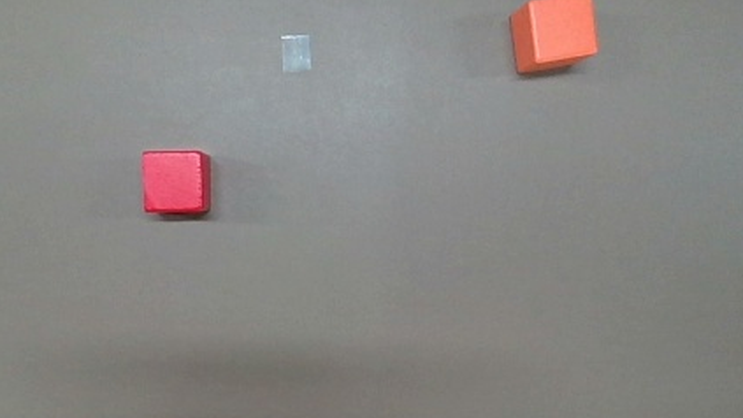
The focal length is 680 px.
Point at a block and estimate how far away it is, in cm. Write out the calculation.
Position in the image: (552, 28)
Endpoints: (514, 38), (593, 26)
Apparent size = √((593 - 514)² + (38 - 26)²) = 80 px
Physical size ≈ 6.0 cm
Depth = focal length × physical size / apparent size = 680 × 6.0 / 80 = 51.0 cm
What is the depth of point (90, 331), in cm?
61.7
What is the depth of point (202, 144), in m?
0.595
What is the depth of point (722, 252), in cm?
59.3
